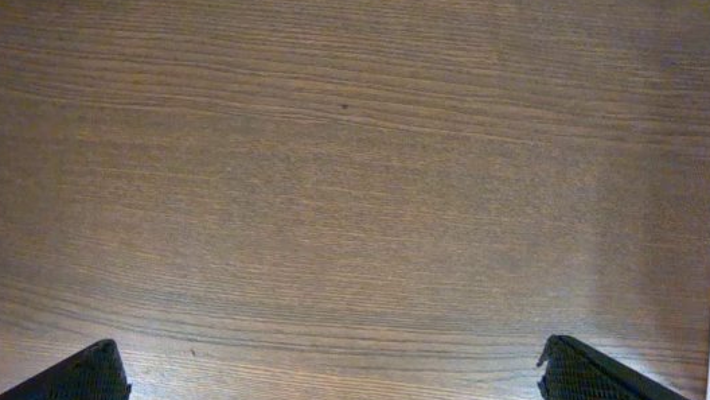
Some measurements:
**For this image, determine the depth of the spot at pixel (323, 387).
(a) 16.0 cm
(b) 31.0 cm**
(b) 31.0 cm

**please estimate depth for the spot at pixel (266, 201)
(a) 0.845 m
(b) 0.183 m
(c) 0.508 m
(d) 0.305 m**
(d) 0.305 m

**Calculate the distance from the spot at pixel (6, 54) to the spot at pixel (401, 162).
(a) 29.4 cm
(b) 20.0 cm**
(a) 29.4 cm

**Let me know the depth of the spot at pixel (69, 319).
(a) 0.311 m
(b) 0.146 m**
(a) 0.311 m

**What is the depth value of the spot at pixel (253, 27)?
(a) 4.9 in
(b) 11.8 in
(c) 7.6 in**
(b) 11.8 in

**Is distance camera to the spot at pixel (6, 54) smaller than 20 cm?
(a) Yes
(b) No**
(b) No

